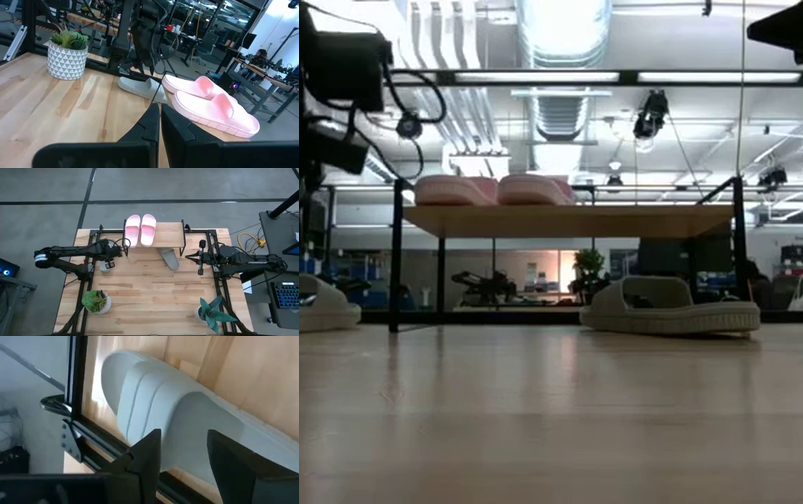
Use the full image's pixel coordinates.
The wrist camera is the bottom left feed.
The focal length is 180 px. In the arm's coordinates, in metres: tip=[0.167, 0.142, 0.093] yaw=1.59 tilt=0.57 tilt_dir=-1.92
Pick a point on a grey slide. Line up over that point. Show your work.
Grey slide: at (200, 436)
Where the gripper would land: (222, 412)
Error right in the image ~ -0.022 m
Error up in the image ~ -0.029 m
Image right, in the arm's axes = (cos(yaw), sin(yaw)) = (cos(1.59), sin(1.59)) = (-0.019, 1.000)
Image up, in the arm's axes = (-sin(yaw), cos(yaw)) = (-1.000, -0.019)
Move = error right * image right + error up * image up = -0.022 * (-0.019, 1.000) + (-0.029) * (-1.000, -0.019) = (0.029, -0.021) m
Target = tip + move = (0.167, 0.142) + (0.029, -0.021) = (0.196, 0.121) m
Distance to move = sqrt(0.029**2 + (-0.021)**2) = 0.036 m
Already lined up (within 0.02 m)? 0.036 >= 0.02, so no
